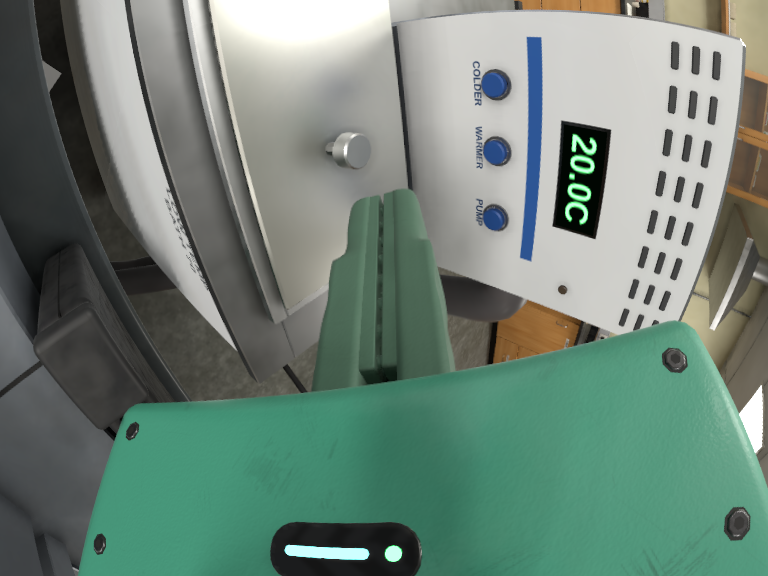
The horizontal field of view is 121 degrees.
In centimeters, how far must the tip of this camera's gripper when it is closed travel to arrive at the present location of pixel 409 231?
4.8

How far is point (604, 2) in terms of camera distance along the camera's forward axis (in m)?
1.370

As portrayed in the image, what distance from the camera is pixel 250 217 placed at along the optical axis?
0.216m

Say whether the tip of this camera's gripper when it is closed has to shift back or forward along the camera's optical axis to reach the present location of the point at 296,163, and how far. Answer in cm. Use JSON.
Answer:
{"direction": "forward", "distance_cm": 7.8}

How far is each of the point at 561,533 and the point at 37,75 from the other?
58.6cm

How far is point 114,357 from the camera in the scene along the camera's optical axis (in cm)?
24.5

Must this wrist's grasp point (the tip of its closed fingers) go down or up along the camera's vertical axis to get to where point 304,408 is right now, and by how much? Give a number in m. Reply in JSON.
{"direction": "down", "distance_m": 0.055}

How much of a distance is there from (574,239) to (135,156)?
374 mm

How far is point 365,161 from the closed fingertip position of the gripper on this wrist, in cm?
9.5

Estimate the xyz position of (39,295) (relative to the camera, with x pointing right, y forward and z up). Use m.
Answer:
(-0.438, 0.313, -0.010)

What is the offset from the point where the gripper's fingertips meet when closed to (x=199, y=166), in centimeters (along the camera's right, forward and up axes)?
(-11.1, 4.6, 3.4)

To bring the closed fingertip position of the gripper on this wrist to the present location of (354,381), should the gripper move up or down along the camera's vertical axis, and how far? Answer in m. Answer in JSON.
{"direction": "down", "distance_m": 0.055}

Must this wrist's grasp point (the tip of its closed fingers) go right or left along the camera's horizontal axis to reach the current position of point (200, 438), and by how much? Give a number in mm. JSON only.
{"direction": "left", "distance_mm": 33}

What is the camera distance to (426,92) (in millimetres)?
258

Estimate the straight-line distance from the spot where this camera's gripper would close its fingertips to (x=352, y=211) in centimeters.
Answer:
3.0

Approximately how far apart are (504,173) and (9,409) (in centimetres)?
52.0

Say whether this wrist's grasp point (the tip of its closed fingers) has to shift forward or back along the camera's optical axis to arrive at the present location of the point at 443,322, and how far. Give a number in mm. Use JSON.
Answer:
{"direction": "back", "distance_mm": 68}

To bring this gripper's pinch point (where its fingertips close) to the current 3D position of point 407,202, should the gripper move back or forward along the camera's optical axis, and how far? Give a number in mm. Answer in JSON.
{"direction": "back", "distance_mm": 31}

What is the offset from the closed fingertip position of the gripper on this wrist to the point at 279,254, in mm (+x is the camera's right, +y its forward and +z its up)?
(-72, 93, -15)

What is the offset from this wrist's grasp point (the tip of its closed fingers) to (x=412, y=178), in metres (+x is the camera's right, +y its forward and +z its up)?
(0.024, 0.175, 0.062)
